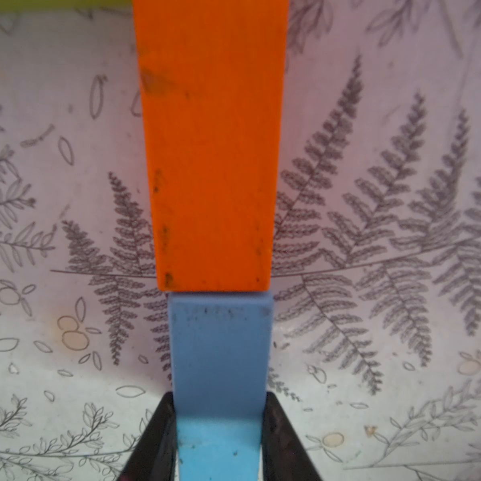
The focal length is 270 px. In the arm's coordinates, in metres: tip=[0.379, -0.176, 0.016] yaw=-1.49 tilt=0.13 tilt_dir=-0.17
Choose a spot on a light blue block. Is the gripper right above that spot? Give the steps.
Light blue block: pixel (219, 354)
Spot straight below the gripper: (221, 401)
Error right in the picture ~ -0.001 m
Error up in the picture ~ 0.028 m
Picture right, in the arm's axes = (cos(yaw), sin(yaw)) = (cos(-1.49), sin(-1.49)) = (0.081, -0.997)
Picture up, in the arm's axes = (-sin(yaw), cos(yaw)) = (0.997, 0.081)
Move = error right * picture right + error up * picture up = -0.001 * (0.081, -0.997) + 0.028 * (0.997, 0.081) = (0.028, 0.003) m
Target = tip + move = (0.379, -0.176) + (0.028, 0.003) = (0.407, -0.173) m
Length of the move = sqrt(0.028**2 + 0.003**2) = 0.028 m
Lined up (within 0.02 m)? 0.028 >= 0.02, so no
